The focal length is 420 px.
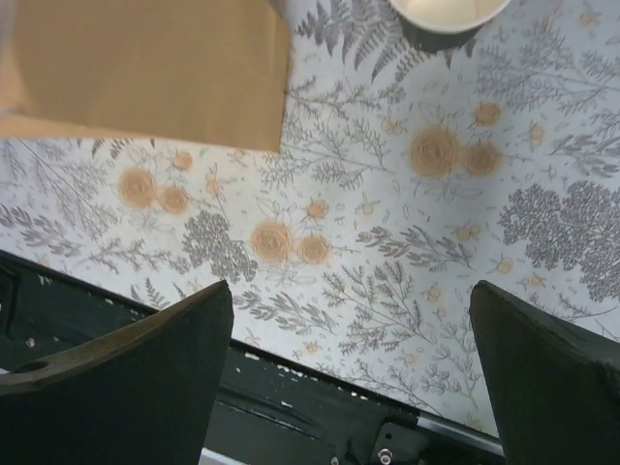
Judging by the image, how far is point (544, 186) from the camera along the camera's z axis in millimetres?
347

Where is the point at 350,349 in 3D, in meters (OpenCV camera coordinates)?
(0.040, 0.114, 0.407)

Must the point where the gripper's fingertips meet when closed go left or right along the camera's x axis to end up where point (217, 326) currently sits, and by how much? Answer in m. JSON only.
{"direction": "left", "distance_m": 0.044}

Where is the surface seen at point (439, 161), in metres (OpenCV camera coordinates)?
(0.116, -0.064, 0.365)

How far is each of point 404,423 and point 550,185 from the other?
26.2 cm

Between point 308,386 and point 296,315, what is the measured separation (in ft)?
0.242

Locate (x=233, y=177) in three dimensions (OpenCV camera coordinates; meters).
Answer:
(-0.072, -0.052, 0.412)

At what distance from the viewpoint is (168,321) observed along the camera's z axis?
0.350 feet

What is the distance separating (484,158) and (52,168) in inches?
16.84

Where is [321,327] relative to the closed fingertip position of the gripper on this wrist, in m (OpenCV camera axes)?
(-0.003, 0.074, 0.263)

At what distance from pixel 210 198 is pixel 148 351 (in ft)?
1.108

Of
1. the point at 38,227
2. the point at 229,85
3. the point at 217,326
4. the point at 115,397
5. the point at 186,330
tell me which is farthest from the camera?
the point at 38,227

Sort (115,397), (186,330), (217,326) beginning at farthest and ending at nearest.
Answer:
(217,326) > (186,330) > (115,397)

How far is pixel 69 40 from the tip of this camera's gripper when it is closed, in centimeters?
13.2

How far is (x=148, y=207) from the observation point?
0.437 metres

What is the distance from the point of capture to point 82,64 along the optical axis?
0.533ft

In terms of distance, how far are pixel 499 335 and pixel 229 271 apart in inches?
13.36

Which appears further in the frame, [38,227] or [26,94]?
[38,227]

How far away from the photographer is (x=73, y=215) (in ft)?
1.502

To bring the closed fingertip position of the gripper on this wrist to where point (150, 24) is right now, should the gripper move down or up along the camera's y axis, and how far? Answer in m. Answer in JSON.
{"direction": "up", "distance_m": 0.112}

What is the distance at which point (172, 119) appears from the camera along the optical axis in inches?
8.79

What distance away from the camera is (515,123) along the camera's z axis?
0.346 meters

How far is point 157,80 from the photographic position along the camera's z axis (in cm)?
20.5

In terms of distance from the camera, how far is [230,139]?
11.51 inches

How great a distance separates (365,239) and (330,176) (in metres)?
0.067

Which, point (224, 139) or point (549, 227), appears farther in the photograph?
point (549, 227)

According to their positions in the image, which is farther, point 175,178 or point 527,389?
point 175,178
